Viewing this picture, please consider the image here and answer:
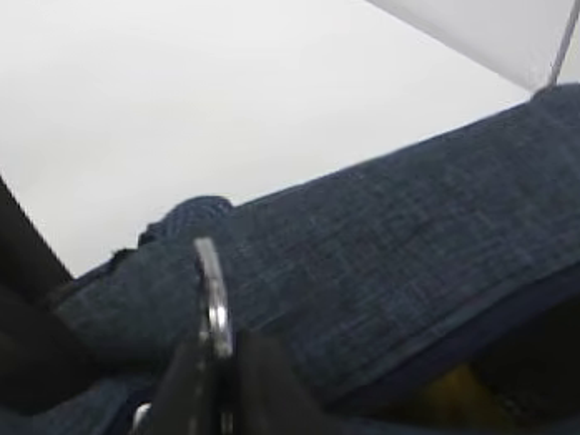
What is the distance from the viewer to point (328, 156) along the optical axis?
55.5cm

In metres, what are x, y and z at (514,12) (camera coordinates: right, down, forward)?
(0.169, -0.156, 0.635)

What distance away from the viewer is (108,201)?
513 millimetres

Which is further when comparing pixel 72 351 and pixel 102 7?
pixel 102 7

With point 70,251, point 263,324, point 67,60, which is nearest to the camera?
point 263,324

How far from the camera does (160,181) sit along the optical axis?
1.741 ft

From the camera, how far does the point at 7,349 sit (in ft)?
0.536

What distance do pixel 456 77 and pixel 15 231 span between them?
509 mm

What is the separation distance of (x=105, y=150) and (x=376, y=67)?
228 millimetres

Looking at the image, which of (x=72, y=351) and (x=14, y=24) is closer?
(x=72, y=351)

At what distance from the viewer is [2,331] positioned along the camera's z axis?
16.2 centimetres

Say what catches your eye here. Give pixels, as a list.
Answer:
- pear (457,394)

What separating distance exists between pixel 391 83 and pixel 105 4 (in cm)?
27.5

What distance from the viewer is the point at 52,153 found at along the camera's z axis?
553 millimetres

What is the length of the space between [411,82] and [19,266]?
1.619 feet

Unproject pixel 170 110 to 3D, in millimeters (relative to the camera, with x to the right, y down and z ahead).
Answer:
(-88, -79, 596)

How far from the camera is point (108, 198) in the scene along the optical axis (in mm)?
516

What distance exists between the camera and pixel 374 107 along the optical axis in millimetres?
605
